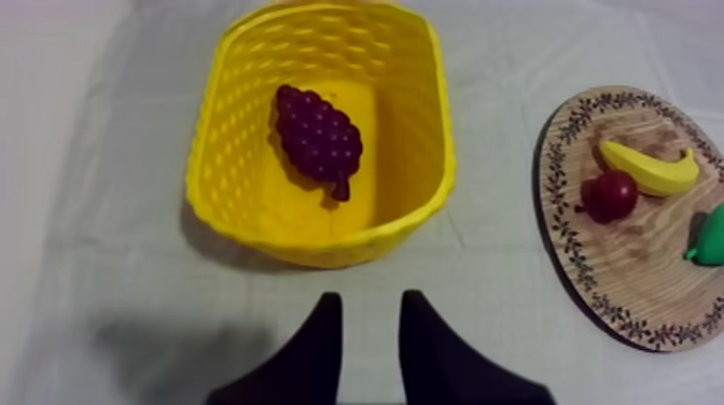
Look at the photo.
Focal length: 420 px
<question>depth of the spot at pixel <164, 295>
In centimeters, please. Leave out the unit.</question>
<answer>35.7</answer>
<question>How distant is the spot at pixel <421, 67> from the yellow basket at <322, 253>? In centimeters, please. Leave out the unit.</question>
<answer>18.6</answer>
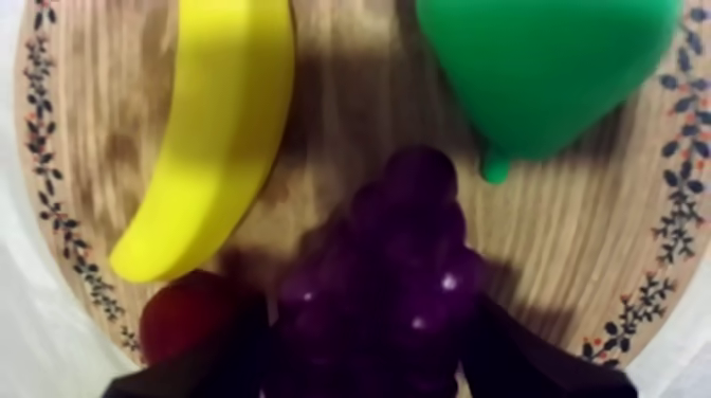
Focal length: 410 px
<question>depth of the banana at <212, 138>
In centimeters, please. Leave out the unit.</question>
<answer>11.8</answer>
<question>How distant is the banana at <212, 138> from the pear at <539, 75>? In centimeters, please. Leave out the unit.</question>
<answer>9.3</answer>
